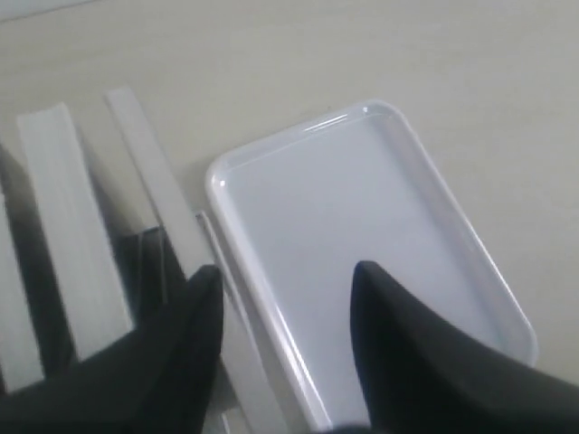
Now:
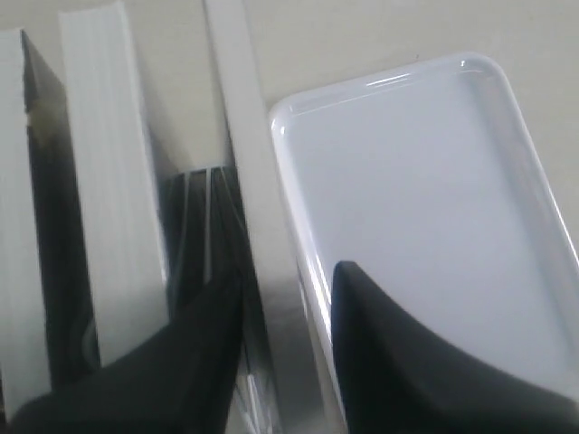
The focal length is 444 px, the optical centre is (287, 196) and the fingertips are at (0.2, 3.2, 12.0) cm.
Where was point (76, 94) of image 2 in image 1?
[37, 177]
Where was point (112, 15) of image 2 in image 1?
[58, 113]
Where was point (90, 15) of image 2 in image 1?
[41, 115]
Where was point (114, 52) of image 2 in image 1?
[65, 139]
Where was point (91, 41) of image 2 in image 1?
[45, 133]
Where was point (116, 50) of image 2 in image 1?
[66, 137]
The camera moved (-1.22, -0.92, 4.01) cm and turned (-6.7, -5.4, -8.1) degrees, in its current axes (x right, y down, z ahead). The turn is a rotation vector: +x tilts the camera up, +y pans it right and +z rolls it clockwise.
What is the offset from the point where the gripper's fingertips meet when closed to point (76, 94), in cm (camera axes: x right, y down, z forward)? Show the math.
Same point in image 1: (37, 177)
Lens distortion: small, but there's too little parallax to triangulate reliably
Estimated depth ≈ 11.9 cm
Right of the camera = (x − centre x) × depth ÷ focal length = (76 − 287) × 11.9 ÷ 444 = -5.7 cm
Down from the camera = (y − centre y) × depth ÷ focal length = (94 − 196) × 11.9 ÷ 444 = -2.7 cm
Offset = (right, down, depth) − fingertips = (-5.7, -2.7, 11.9) − (0.2, 3.2, 12.0) = (-5.9, -5.9, -0.1) cm
Between the fingers? no
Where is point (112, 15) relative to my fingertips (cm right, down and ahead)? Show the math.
Same point in image 1: (58, 113)
Lens distortion: small
With the camera's turn undone = (58, 113) rotated by (6.7, 5.4, 8.1) degrees = (119, 34)
Shift in y = 34 − 15 = 19 px
Pixels from centre = 34 − 196 = -162 px
Depth = (focal length × move down − pixels from centre × move ahead) ÷ shift = (444 × (-0.92) − (-162) × 4.01) ÷ 19 = (-408.48 − (-649.62)) ÷ 19 = 241.14 ÷ 19 = 12.7 cm
Right of the camera = (x − centre x) × depth ÷ focal length = (112 − 287) × 12.7 ÷ 444 = -5.0 cm
Down from the camera = (y − centre y) × depth ÷ focal length = (15 − 196) × 12.7 ÷ 444 = -5.2 cm
Offset = (right, down, depth) − fingertips = (-5.0, -5.2, 12.7) − (0.2, 3.2, 12.0) = (-5.2, -8.4, 0.7) cm
Between the fingers? no
